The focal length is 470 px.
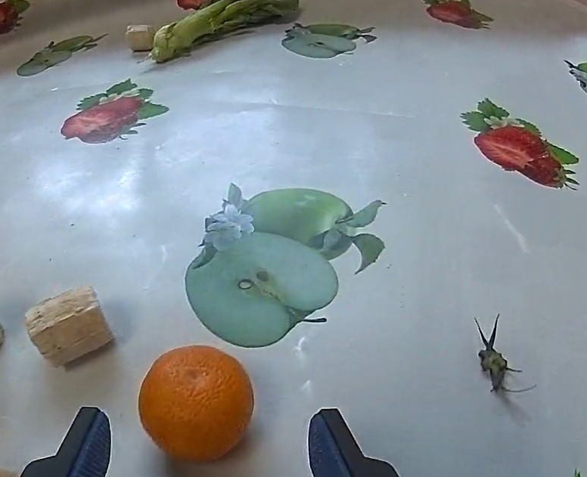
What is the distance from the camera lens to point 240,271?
188 millimetres

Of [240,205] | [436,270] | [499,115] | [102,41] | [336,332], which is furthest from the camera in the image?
[102,41]

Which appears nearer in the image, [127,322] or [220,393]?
[220,393]

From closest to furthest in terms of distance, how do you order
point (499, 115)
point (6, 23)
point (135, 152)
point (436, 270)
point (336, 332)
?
1. point (336, 332)
2. point (436, 270)
3. point (135, 152)
4. point (499, 115)
5. point (6, 23)

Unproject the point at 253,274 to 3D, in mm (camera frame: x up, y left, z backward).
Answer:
(-14, 16, -187)

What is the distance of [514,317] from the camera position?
171mm

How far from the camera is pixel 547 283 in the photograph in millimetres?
184

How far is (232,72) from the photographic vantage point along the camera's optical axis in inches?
12.85

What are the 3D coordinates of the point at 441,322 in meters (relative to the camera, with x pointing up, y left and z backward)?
(-0.030, -0.057, -0.170)

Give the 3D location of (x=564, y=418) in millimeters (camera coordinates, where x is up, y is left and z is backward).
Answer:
(-59, -102, -139)

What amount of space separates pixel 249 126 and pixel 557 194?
0.18m

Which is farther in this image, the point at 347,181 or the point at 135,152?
the point at 135,152

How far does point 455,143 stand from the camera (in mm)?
259

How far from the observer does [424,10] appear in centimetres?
43.6

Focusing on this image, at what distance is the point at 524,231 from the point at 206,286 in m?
0.15

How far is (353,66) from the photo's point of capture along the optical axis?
332mm

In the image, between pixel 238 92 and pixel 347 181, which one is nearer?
pixel 347 181

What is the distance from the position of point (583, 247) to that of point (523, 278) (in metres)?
0.05

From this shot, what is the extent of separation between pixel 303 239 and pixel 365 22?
0.988ft

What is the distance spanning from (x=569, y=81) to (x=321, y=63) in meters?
0.22

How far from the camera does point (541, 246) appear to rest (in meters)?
0.20

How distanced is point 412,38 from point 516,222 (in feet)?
0.78

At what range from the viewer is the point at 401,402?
0.15 meters
